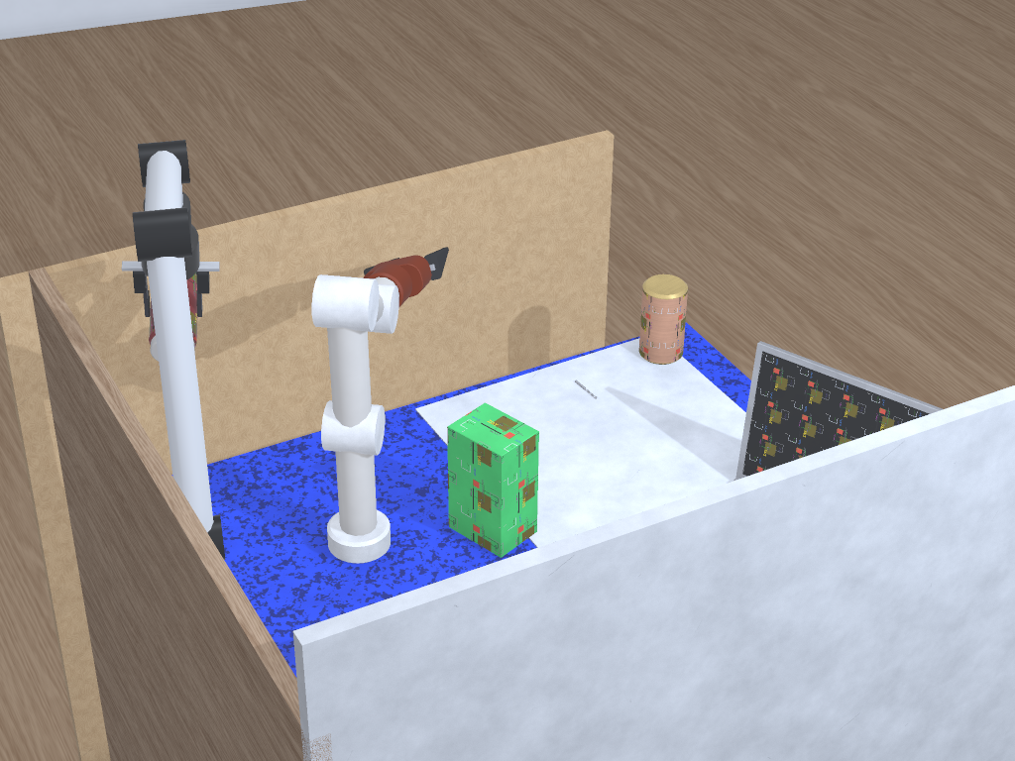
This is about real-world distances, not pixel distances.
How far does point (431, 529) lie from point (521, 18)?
345.1 cm

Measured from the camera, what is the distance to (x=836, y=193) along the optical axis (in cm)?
468.9

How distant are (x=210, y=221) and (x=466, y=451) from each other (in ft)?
7.908

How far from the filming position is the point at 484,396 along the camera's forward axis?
263.7cm

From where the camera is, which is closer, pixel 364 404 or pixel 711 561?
pixel 711 561

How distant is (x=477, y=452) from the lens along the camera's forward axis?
227.9 cm

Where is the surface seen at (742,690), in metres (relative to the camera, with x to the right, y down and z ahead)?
(0.241, 0.317, 1.862)

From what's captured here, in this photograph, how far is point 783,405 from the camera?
7.799 ft

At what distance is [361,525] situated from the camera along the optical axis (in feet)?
7.604

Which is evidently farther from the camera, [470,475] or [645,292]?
[645,292]

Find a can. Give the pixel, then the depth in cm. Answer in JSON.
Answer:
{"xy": [663, 319], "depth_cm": 265.7}

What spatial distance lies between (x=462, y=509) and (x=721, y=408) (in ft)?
1.532

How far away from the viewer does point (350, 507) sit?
7.552 ft

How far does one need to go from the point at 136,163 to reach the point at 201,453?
110.94 inches

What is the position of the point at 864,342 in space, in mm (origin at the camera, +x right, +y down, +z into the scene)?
(809, -86, 4122)

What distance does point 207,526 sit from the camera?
2.177m

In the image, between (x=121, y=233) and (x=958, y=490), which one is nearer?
(x=958, y=490)

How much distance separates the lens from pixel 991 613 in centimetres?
201.1
